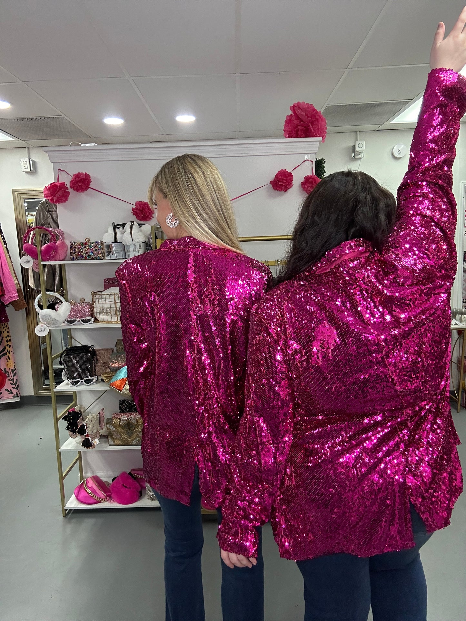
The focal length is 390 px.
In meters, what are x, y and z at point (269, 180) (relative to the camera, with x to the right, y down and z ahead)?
(0.23, -0.81, 2.42)

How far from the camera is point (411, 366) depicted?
29.2 inches

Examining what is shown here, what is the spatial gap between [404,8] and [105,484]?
10.3 feet

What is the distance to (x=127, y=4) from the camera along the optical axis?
1809mm

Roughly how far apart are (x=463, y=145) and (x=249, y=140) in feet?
9.00

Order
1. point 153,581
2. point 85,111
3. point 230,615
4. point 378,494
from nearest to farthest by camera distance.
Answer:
1. point 378,494
2. point 230,615
3. point 153,581
4. point 85,111

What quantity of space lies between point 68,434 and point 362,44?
3.75 meters

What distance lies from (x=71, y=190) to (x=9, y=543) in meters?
2.08

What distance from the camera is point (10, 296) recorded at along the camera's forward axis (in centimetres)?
384

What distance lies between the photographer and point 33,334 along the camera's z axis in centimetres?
421

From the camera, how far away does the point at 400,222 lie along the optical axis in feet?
2.64

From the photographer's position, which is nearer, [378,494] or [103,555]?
[378,494]

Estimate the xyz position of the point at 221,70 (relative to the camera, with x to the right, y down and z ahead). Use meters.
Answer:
(-0.07, -1.53, 2.47)

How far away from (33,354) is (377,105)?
4.15 meters

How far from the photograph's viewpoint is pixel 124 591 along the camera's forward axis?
71.4 inches

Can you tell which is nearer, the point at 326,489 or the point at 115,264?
the point at 326,489

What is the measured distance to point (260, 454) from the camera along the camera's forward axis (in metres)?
0.80

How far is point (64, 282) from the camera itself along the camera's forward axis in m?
2.49

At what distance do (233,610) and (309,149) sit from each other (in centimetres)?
226

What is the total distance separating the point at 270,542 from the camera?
216 centimetres

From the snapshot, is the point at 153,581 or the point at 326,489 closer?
the point at 326,489

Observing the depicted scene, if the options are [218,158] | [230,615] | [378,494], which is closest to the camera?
[378,494]

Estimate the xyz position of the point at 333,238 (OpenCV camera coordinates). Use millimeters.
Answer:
(212, -151, 812)
